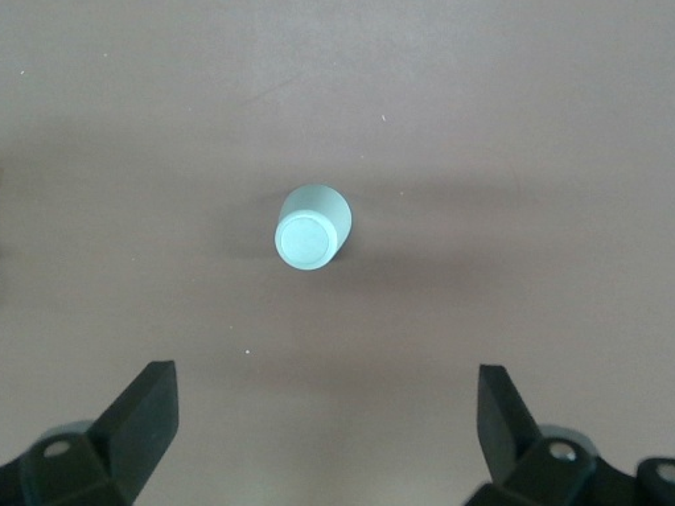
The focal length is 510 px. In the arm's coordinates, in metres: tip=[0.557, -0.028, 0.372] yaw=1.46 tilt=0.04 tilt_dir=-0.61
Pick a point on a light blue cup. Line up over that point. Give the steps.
Light blue cup: pixel (315, 221)
Going straight down, the gripper lands at: (360, 193)
Gap right in the image: about -0.038 m
Gap up in the image: about -0.011 m
Image right, in the arm's axes = (cos(yaw), sin(yaw)) = (cos(1.46), sin(1.46)) = (0.111, 0.994)
Image up, in the arm's axes = (-sin(yaw), cos(yaw)) = (-0.994, 0.111)
Move = gap right * image right + gap up * image up = -0.038 * (0.111, 0.994) + (-0.011) * (-0.994, 0.111) = (0.007, -0.039) m
Target = tip + move = (0.557, -0.028) + (0.007, -0.039) = (0.564, -0.067) m
Distance to move = sqrt(0.007^2 + (-0.039)^2) = 0.040 m
Lined up to begin with (within 0.02 m)? 0.040 >= 0.02, so no
